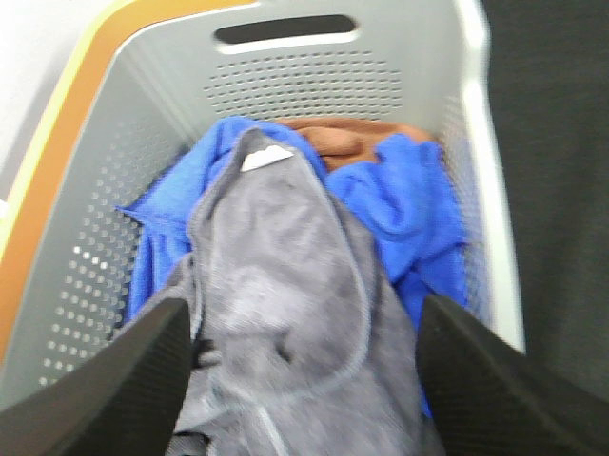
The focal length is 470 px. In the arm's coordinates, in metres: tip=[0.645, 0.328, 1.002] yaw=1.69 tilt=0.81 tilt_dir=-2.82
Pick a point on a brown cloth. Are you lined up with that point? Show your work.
Brown cloth: at (333, 133)
Going straight down, the gripper lands at: (352, 377)
Error right in the picture: about -0.016 m
Error up in the picture: about 0.216 m
Picture right, in the arm's axes = (cos(yaw), sin(yaw)) = (cos(1.69), sin(1.69)) = (-0.119, 0.993)
Picture up, in the arm's axes = (-sin(yaw), cos(yaw)) = (-0.993, -0.119)
Move = error right * picture right + error up * picture up = -0.016 * (-0.119, 0.993) + 0.216 * (-0.993, -0.119) = (-0.213, -0.042) m
New position = tip + move = (0.645, 0.328) + (-0.213, -0.042) = (0.432, 0.286) m
Distance to move = sqrt((-0.213)^2 + (-0.042)^2) = 0.217 m
Lined up (within 0.02 m)? 0.217 >= 0.02, so no
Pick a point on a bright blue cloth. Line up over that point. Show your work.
Bright blue cloth: at (409, 210)
Going straight down, the gripper lands at: (352, 377)
Error right in the picture: about 0.041 m
Error up in the picture: about 0.112 m
Picture right, in the arm's axes = (cos(yaw), sin(yaw)) = (cos(1.69), sin(1.69)) = (-0.119, 0.993)
Picture up, in the arm's axes = (-sin(yaw), cos(yaw)) = (-0.993, -0.119)
Move = error right * picture right + error up * picture up = 0.041 * (-0.119, 0.993) + 0.112 * (-0.993, -0.119) = (-0.116, 0.027) m
New position = tip + move = (0.645, 0.328) + (-0.116, 0.027) = (0.529, 0.355) m
Distance to move = sqrt((-0.116)^2 + 0.027^2) = 0.119 m
Lined up to begin with (within 0.02 m)? 0.119 >= 0.02, so no
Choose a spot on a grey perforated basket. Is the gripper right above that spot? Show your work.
Grey perforated basket: at (144, 142)
Going straight down, the gripper lands at: (352, 377)
Error right in the picture: about -0.164 m
Error up in the picture: about 0.185 m
Picture right, in the arm's axes = (cos(yaw), sin(yaw)) = (cos(1.69), sin(1.69)) = (-0.119, 0.993)
Picture up, in the arm's axes = (-sin(yaw), cos(yaw)) = (-0.993, -0.119)
Move = error right * picture right + error up * picture up = -0.164 * (-0.119, 0.993) + 0.185 * (-0.993, -0.119) = (-0.164, -0.185) m
New position = tip + move = (0.645, 0.328) + (-0.164, -0.185) = (0.481, 0.143) m
Distance to move = sqrt((-0.164)^2 + (-0.185)^2) = 0.247 m
Lined up (within 0.02 m)? 0.247 >= 0.02, so no
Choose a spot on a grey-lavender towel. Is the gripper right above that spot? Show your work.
Grey-lavender towel: at (286, 286)
Going straight down, the gripper lands at: (352, 377)
Error right in the picture: about -0.040 m
Error up in the picture: about 0.056 m
Picture right, in the arm's axes = (cos(yaw), sin(yaw)) = (cos(1.69), sin(1.69)) = (-0.119, 0.993)
Picture up, in the arm's axes = (-sin(yaw), cos(yaw)) = (-0.993, -0.119)
Move = error right * picture right + error up * picture up = -0.040 * (-0.119, 0.993) + 0.056 * (-0.993, -0.119) = (-0.051, -0.046) m
New position = tip + move = (0.645, 0.328) + (-0.051, -0.046) = (0.594, 0.282) m
Distance to move = sqrt((-0.051)^2 + (-0.046)^2) = 0.069 m
Lined up (within 0.02 m)? 0.069 >= 0.02, so no
